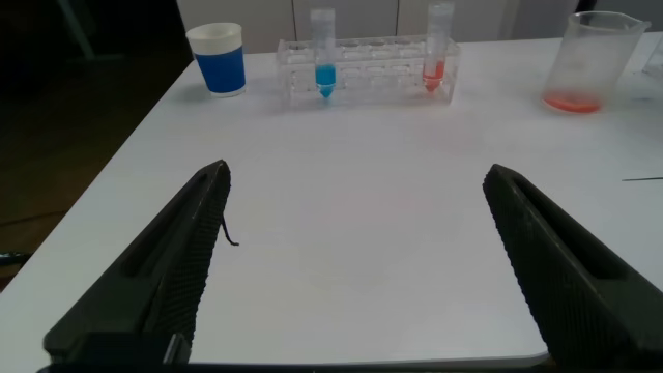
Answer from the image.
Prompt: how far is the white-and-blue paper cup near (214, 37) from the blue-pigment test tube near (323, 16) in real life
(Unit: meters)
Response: about 0.152 metres

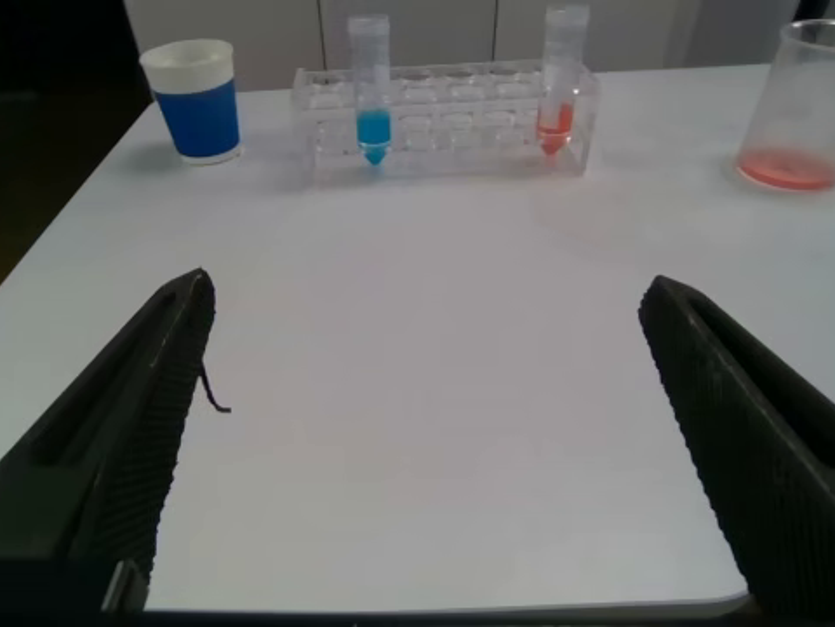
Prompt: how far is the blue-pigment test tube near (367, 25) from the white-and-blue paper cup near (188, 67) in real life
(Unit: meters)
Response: about 0.150 metres

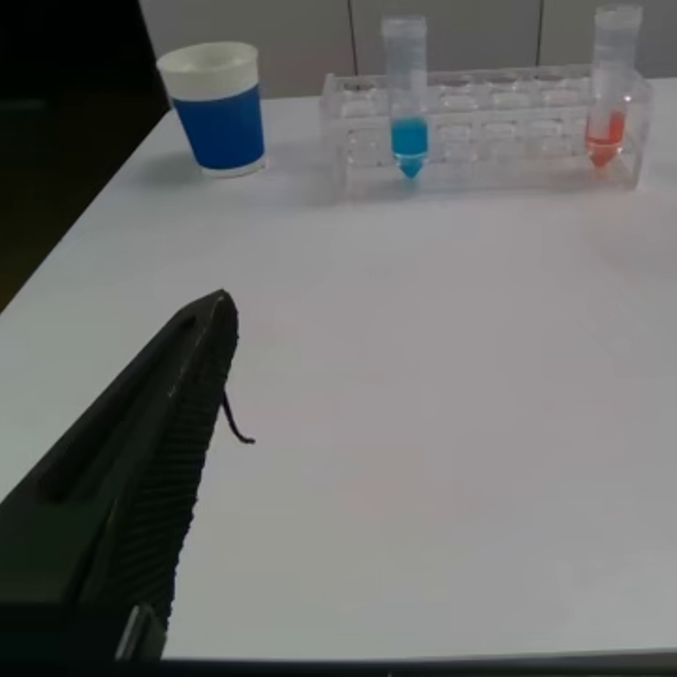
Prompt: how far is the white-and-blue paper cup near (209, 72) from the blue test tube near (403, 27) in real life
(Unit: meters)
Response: about 0.151 metres

